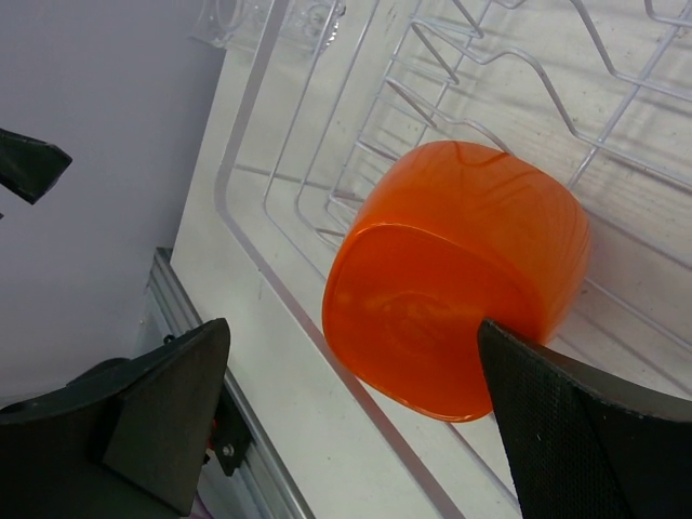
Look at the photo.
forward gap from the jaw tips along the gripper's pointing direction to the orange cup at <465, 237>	0.5 inches
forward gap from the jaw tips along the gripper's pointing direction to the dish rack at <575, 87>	5.9 inches
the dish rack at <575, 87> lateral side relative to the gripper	Right
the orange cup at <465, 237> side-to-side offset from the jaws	1.5 inches right
